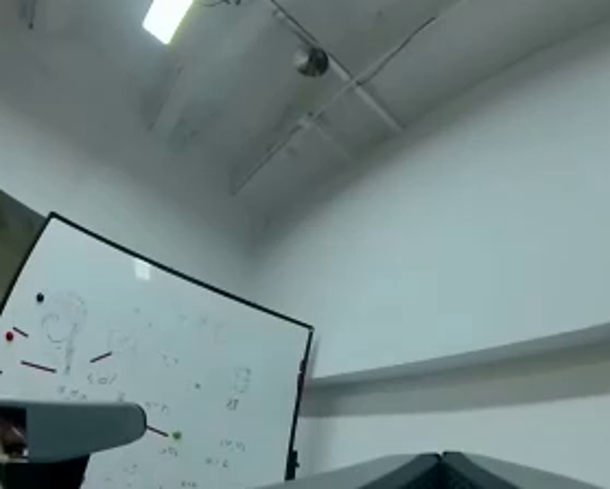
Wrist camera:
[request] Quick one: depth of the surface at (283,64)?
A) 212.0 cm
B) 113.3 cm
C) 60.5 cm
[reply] A)
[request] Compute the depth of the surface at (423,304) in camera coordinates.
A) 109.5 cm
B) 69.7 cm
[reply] A)
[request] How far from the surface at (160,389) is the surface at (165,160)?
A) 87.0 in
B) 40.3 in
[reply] A)
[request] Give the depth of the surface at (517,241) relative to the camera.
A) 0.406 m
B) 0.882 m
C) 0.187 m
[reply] B)
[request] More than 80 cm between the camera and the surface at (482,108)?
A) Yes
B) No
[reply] A)
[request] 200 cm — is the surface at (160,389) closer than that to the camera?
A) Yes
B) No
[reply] A)
